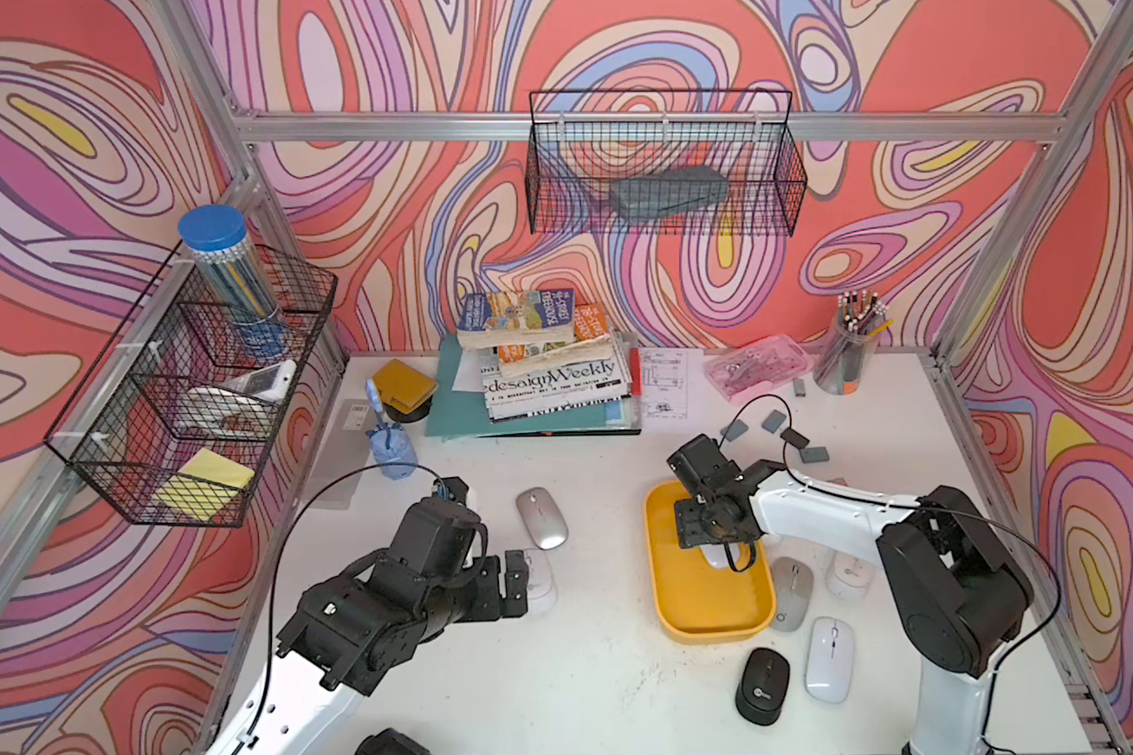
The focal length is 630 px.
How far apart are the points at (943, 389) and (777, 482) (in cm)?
68.5
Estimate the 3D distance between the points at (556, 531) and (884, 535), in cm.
56.4
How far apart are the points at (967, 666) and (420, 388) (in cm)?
90.1
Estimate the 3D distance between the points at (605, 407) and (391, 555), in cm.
61.6
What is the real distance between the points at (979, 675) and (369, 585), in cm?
51.1
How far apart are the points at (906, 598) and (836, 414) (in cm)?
66.6
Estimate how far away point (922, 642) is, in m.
0.532
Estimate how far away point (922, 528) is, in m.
0.551
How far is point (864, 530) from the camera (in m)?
0.556
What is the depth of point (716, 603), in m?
0.912
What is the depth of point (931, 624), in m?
0.510
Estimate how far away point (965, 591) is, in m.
0.518
